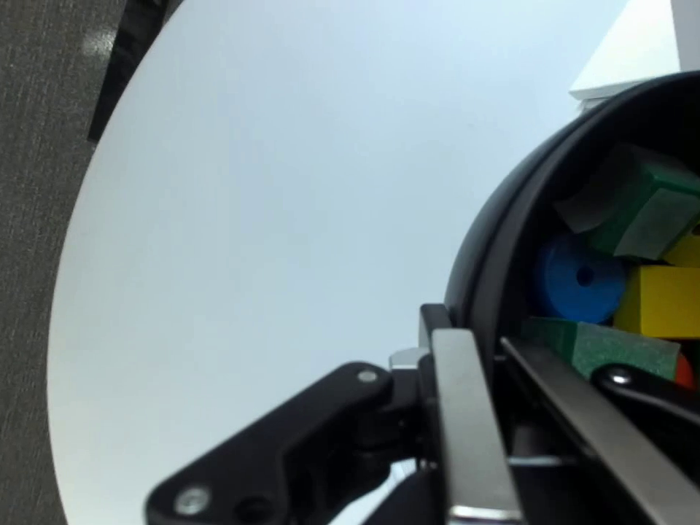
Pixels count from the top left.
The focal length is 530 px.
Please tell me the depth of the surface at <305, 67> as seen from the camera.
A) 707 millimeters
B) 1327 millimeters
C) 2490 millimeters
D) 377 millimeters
D) 377 millimeters
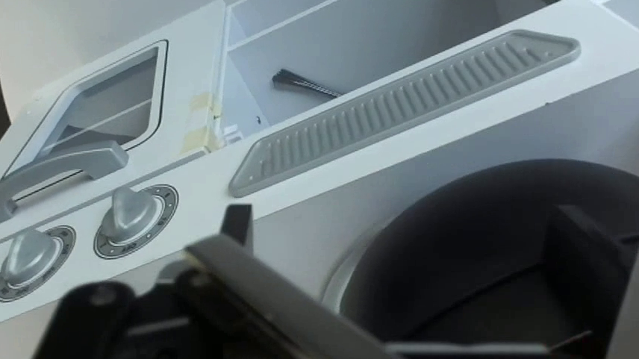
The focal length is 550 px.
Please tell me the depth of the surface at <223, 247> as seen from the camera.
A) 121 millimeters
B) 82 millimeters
A) 121 millimeters
